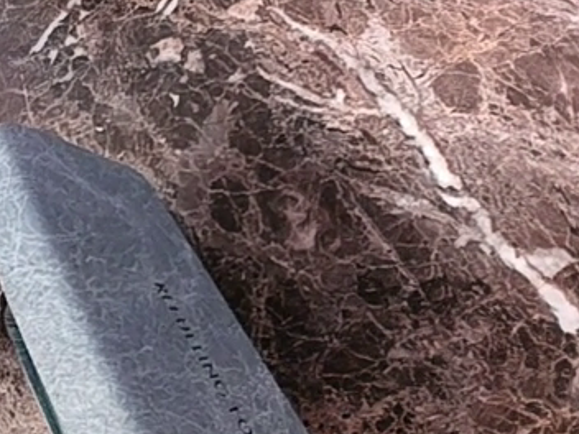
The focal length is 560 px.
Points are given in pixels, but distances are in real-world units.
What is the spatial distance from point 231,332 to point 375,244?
0.173 feet

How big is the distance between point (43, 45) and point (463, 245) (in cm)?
20.2

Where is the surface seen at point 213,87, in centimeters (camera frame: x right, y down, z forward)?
(-2.7, -4.7, 20.0)

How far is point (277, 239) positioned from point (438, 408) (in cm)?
7.3

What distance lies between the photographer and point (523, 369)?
14.8cm

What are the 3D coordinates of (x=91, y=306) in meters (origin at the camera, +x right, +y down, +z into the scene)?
(-0.037, 0.017, 0.101)

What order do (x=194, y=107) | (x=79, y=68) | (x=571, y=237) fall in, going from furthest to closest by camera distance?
(x=79, y=68) → (x=194, y=107) → (x=571, y=237)

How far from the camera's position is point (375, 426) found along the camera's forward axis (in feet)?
0.52

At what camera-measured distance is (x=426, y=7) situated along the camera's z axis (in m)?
0.18

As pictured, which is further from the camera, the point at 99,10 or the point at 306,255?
the point at 99,10

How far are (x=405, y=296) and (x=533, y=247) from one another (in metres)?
0.04

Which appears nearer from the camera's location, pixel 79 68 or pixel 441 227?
pixel 441 227

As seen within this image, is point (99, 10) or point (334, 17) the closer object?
point (334, 17)

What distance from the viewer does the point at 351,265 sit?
0.17 meters

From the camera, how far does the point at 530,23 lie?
0.544ft

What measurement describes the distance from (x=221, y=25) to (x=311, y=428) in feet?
0.48

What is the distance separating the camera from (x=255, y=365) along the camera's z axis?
143mm

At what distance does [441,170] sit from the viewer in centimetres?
16.7

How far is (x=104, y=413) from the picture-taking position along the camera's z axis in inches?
3.62

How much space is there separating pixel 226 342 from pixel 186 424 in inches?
1.54

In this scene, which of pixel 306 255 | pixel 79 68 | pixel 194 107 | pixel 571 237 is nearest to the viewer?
pixel 571 237

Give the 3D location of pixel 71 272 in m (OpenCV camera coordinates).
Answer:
(-0.042, 0.011, 0.103)

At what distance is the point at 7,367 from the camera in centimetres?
20.8
